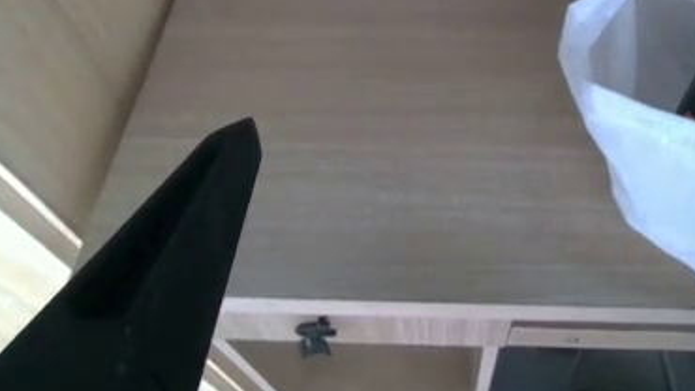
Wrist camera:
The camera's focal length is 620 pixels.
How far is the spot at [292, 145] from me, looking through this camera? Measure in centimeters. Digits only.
49.9
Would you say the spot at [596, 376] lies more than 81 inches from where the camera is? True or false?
false
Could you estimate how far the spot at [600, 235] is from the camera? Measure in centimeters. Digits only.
42.8
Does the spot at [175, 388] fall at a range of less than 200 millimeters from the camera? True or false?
true
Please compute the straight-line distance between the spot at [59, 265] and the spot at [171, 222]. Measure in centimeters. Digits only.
47.5
